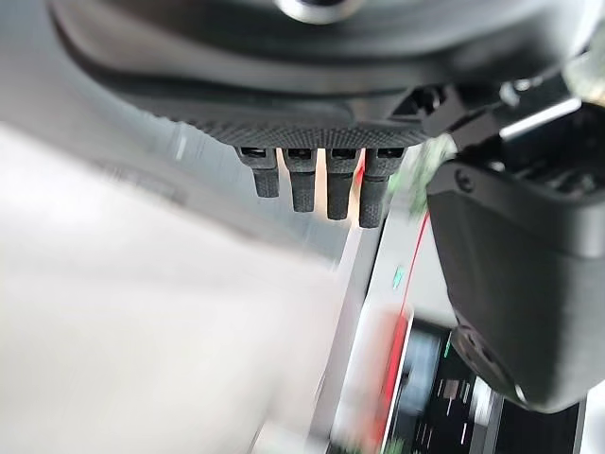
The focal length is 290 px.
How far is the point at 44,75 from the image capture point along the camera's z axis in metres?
0.252

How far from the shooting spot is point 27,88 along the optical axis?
28.7 cm

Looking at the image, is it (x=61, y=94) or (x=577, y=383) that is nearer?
(x=577, y=383)

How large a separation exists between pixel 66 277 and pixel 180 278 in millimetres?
343

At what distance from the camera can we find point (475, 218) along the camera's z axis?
69mm

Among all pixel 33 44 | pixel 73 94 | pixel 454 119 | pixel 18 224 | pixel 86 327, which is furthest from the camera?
pixel 86 327

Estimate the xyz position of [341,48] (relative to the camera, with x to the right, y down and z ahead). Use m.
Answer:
(0.004, -0.029, 0.045)

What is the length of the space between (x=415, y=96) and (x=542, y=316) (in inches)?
2.21

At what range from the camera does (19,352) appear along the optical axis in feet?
1.972

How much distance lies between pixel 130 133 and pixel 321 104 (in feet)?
1.204

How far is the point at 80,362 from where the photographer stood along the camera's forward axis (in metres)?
0.733

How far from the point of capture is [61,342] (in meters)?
0.681

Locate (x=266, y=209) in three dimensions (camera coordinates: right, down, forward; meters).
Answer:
(-0.105, -0.056, 0.596)

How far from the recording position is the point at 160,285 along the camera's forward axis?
0.911 m

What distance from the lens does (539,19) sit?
0.136ft

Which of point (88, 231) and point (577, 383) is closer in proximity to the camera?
point (577, 383)

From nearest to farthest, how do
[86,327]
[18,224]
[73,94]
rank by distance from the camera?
[73,94]
[18,224]
[86,327]

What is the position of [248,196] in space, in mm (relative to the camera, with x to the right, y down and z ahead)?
(-126, -74, 526)

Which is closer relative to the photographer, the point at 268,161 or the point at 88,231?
the point at 268,161

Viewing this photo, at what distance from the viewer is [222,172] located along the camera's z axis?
1.474 feet

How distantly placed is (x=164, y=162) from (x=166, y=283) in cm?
65.3

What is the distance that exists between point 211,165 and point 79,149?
0.766 feet
